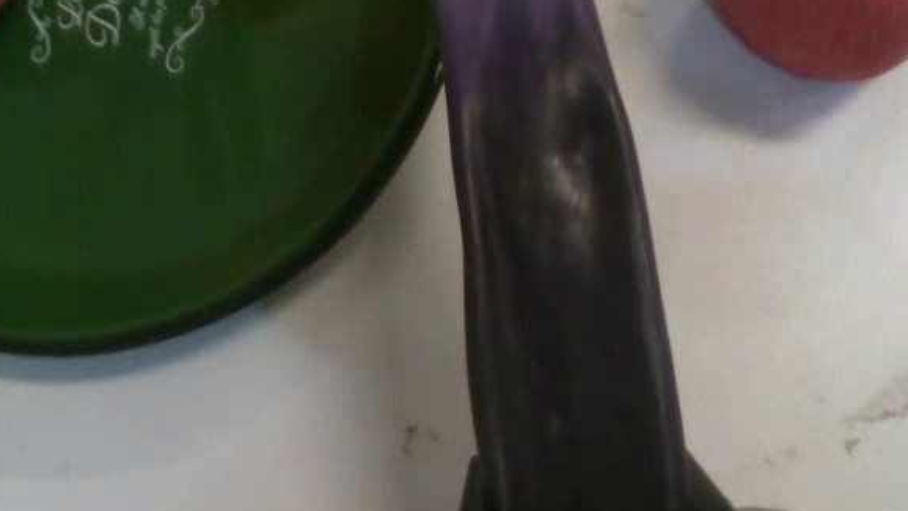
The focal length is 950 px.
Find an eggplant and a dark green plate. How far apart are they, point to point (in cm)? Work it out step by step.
Eggplant: pixel (571, 371), depth ~ 15.9 cm
Dark green plate: pixel (134, 151), depth ~ 29.0 cm
Difference across the image ~ 12.7 cm
Depth difference = 29.0 - 15.9 = 13.1 cm
Distance = sqrt(difference across the image**2 + depth difference**2) = sqrt(12.7**2 + 13.1**2) = 18.2 cm
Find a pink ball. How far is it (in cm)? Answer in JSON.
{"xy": [825, 22], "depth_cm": 23.0}
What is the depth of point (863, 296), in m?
0.260
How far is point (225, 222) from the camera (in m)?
0.280
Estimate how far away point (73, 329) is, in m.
0.259
